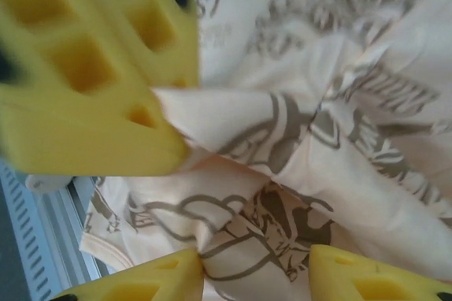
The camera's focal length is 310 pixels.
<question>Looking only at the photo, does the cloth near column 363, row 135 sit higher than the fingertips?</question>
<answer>Yes.</answer>
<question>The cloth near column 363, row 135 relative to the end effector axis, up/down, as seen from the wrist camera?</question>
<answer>0.035 m up.</answer>
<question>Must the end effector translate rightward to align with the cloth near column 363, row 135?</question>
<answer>Yes.</answer>
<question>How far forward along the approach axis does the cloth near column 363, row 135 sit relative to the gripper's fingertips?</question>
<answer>Roughly 0.017 m.</answer>
